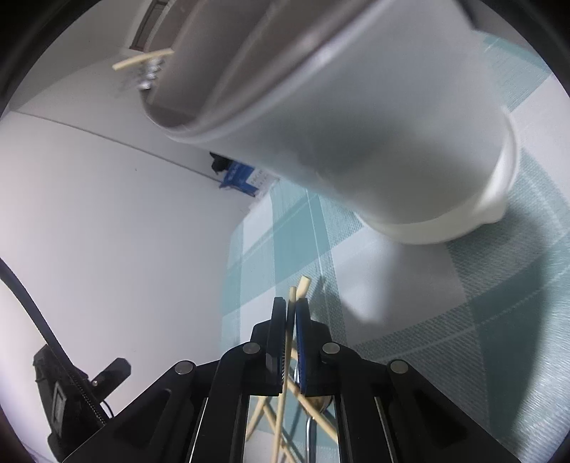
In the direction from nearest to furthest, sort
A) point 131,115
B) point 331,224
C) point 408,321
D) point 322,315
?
point 408,321 → point 322,315 → point 331,224 → point 131,115

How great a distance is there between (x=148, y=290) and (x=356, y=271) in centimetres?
93.0

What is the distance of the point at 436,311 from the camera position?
0.269 feet

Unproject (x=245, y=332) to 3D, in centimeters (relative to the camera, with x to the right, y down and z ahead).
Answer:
(-4.8, 8.9, 21.5)

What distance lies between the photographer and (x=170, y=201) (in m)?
1.004

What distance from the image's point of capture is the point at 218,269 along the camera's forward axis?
1.032 m

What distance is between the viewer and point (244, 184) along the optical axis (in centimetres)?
130.1

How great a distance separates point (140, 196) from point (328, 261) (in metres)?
1.123

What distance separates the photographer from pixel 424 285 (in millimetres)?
91

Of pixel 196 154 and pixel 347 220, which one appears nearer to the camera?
pixel 347 220

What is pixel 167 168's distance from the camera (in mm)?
1064

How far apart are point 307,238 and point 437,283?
0.365 feet

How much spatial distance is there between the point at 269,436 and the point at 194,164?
1387 millimetres

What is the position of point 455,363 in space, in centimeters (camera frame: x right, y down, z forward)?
(7.0, 5.0, 6.5)

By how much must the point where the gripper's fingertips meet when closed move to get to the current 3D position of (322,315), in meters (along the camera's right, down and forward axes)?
(0.019, 0.008, 0.011)

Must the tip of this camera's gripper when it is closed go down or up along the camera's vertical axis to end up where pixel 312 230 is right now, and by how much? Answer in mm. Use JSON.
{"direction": "up", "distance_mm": 50}

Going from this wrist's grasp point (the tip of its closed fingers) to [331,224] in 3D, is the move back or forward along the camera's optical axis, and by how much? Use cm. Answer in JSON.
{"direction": "forward", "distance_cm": 3.1}

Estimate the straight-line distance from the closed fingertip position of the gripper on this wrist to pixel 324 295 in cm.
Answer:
2.6

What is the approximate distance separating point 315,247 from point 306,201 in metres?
0.050

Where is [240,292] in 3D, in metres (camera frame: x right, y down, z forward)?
(-0.062, 0.054, 0.256)

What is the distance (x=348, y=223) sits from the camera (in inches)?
5.76

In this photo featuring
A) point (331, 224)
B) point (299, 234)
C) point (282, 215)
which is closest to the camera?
point (331, 224)

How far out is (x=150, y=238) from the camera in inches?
34.09

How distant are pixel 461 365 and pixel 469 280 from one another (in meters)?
0.037

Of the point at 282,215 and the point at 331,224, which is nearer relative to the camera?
the point at 331,224

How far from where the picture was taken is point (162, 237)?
0.910m

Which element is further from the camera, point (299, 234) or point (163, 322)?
point (163, 322)
